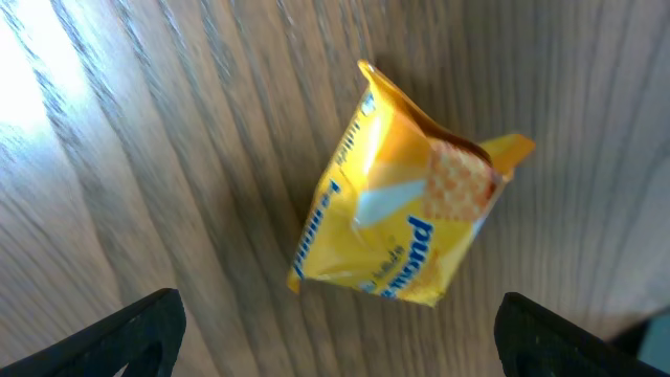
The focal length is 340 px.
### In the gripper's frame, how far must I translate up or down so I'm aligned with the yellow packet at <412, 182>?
31 millimeters up

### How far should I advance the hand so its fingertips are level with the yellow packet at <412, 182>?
Approximately 17 millimeters

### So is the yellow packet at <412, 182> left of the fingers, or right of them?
Right

